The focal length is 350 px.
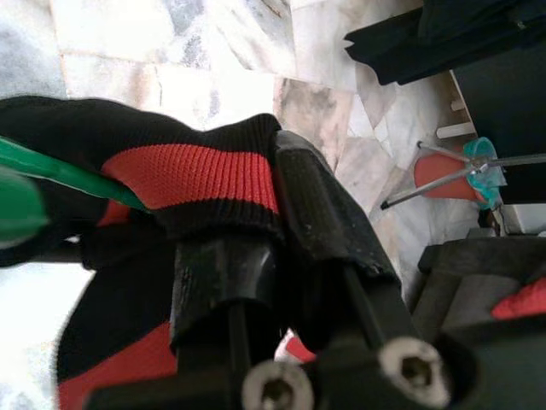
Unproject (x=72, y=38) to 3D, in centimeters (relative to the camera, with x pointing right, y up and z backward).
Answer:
(-43.2, 34.7, -73.4)

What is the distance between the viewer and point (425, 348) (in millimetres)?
64

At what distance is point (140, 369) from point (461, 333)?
74 millimetres

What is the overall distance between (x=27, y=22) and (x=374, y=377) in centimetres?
90.0

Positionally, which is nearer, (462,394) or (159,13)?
(462,394)

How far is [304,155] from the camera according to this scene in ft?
0.223

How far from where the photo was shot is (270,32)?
102.0 cm

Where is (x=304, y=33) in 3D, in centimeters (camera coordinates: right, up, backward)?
(9.3, 52.6, -108.9)

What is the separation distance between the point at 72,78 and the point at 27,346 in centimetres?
54.2

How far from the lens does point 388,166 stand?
4.200 feet

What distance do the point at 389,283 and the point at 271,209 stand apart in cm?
3.4

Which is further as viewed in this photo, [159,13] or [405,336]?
[159,13]

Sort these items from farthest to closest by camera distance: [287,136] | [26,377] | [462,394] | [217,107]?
[217,107] > [26,377] > [287,136] > [462,394]

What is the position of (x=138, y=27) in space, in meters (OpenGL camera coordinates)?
(-0.318, 0.405, -0.806)

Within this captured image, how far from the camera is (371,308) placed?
7.2cm

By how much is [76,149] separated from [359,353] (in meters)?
0.083

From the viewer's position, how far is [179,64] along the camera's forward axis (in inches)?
33.65

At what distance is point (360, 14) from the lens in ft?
4.051

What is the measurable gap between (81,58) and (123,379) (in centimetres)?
83.3

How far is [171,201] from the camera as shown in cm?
6.2

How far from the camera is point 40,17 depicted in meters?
0.706

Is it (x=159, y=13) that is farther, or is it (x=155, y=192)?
(x=159, y=13)

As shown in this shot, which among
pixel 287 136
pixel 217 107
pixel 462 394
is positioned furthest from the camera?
pixel 217 107
